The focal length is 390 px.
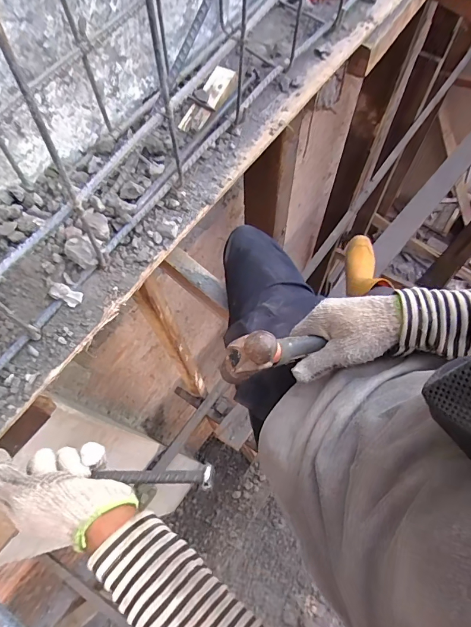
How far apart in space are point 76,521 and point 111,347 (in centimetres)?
73.3

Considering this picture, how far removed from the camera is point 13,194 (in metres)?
0.518

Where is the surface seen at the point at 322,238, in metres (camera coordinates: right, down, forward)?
(0.540, -0.453, 2.421)

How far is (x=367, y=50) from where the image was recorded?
75.2 centimetres

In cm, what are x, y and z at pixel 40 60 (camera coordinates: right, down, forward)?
(-23.1, -29.8, 48.9)

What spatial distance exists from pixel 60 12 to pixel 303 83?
0.387 meters

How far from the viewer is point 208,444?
2.800 meters

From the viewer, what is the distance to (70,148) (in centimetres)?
58.6

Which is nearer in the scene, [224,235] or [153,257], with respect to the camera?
[153,257]

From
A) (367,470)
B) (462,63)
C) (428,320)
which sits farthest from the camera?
(462,63)

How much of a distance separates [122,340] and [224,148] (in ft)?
2.018

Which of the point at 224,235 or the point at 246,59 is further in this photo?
the point at 224,235

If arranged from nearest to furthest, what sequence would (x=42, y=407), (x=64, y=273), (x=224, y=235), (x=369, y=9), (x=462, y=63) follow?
(x=64, y=273), (x=42, y=407), (x=369, y=9), (x=224, y=235), (x=462, y=63)

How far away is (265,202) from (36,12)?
0.654m

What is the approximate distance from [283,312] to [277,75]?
412 millimetres

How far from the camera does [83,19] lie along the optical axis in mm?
507

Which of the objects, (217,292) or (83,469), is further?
(217,292)

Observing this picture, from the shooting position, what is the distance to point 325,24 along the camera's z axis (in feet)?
2.365

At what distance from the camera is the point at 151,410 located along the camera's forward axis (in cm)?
156.4

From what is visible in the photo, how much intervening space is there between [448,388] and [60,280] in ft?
1.508

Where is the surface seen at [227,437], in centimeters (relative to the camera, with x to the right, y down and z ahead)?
(-3.1, 46.9, 142.1)

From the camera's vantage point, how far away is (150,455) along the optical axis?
55.03 inches

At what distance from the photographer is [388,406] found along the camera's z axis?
1.259 feet
